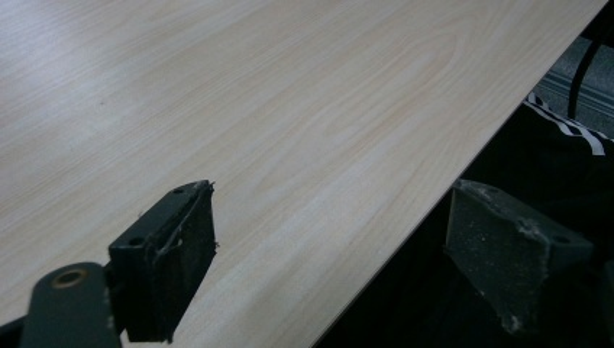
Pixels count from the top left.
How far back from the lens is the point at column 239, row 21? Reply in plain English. I'd say 23.1 cm.
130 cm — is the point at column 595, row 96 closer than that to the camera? Yes
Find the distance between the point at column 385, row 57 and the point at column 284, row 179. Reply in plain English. Roughly 11.1 cm.
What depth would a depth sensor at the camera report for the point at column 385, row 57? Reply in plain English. I'd estimate 20.5 cm.
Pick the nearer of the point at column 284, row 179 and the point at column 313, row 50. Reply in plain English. The point at column 284, row 179, by the look of it.
